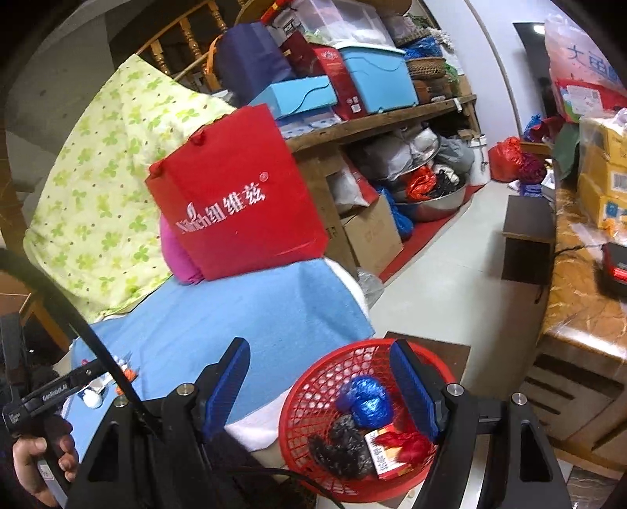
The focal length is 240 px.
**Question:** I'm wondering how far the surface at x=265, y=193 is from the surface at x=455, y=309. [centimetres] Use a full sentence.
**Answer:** Between the surface at x=455, y=309 and the surface at x=265, y=193, the distance is 69.6 cm.

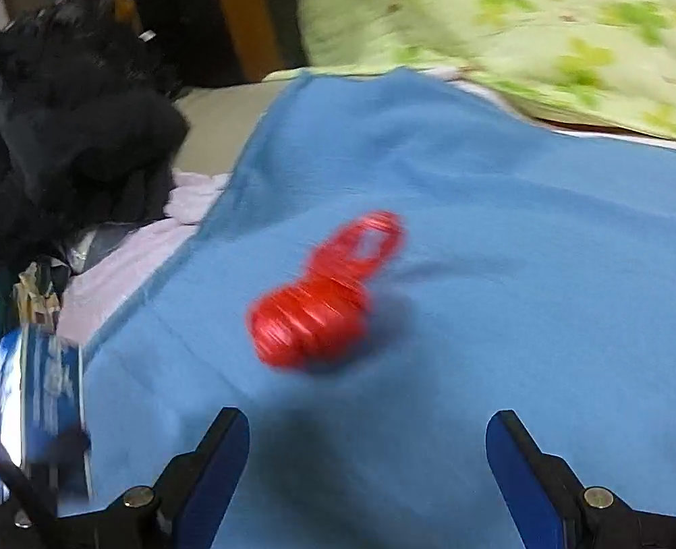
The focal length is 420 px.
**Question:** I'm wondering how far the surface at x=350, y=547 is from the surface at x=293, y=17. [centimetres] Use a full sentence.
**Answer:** Between the surface at x=293, y=17 and the surface at x=350, y=547, the distance is 95.1 cm.

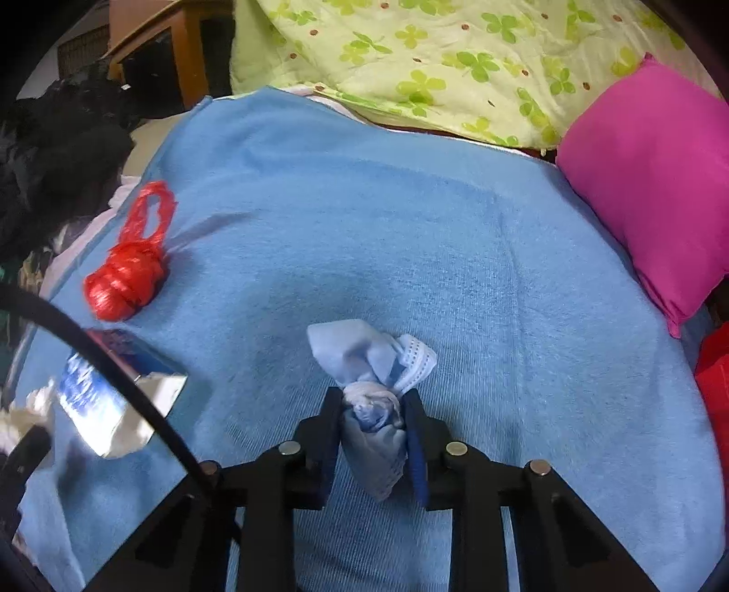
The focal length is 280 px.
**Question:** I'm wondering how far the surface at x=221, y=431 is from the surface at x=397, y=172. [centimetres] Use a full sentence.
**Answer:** Between the surface at x=397, y=172 and the surface at x=221, y=431, the distance is 27.7 cm.

